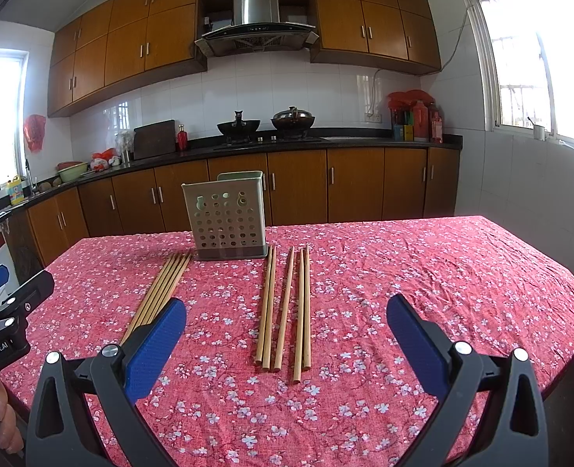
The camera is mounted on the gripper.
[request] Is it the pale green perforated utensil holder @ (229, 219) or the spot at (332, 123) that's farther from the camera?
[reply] The spot at (332, 123).
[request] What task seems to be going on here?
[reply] It looks like wooden sticks on the table are being sorted or put into the perforated holder.
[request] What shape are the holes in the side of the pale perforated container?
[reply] Small and round.
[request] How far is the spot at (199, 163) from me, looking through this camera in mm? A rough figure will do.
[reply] 1440 mm.
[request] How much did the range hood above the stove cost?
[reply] Can't tell from the photo.
